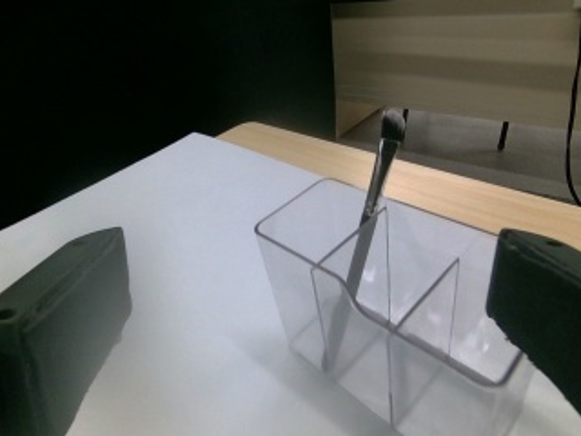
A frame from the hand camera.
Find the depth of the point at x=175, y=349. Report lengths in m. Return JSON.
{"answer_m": 0.276}
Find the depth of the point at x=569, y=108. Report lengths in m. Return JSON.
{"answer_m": 1.187}
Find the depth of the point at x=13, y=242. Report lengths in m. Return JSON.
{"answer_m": 0.434}
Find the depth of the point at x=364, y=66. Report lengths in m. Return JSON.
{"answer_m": 1.569}
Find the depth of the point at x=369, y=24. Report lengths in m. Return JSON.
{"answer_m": 1.454}
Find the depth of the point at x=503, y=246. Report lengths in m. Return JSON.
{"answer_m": 0.091}
